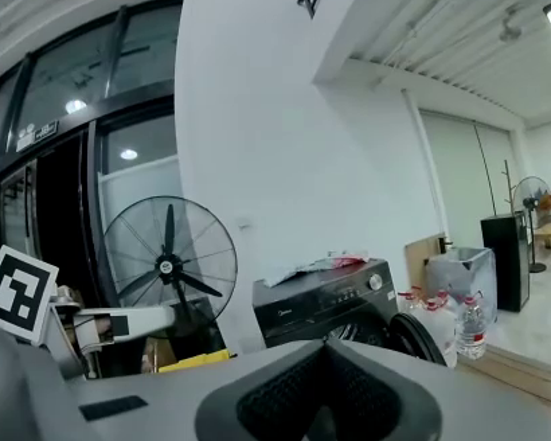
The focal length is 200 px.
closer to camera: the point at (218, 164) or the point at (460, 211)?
the point at (218, 164)
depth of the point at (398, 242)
approx. 5.2 ft
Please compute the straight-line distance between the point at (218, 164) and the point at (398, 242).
approx. 5.2 ft
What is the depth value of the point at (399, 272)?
approx. 5.0 ft
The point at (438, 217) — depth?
approx. 5.5 ft
